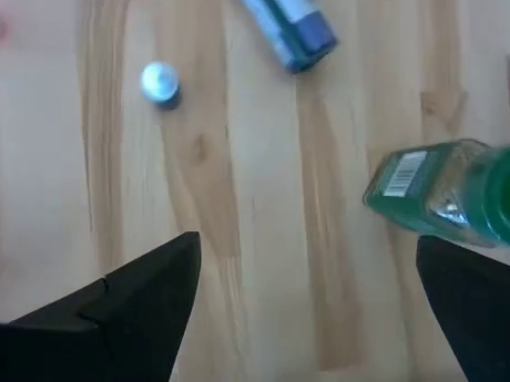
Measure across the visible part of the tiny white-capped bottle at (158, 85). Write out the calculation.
Real size ~ 2.0 cm
Edge pixels: (141, 85), (180, 85)
Size in pixels = 180 - 141 = 39 px
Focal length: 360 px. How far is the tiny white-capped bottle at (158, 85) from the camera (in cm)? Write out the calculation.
Distance from the camera = focal length * real size / size in pixels = 360 * 2.0 / 39 = 18.5 cm
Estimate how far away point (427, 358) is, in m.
0.258
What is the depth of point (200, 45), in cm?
22.5
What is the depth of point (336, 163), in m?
0.243
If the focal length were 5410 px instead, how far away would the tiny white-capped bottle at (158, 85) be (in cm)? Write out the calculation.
Distance from the camera = focal length * real size / size in pixels = 5410 * 2.0 / 39 = 277.4 cm
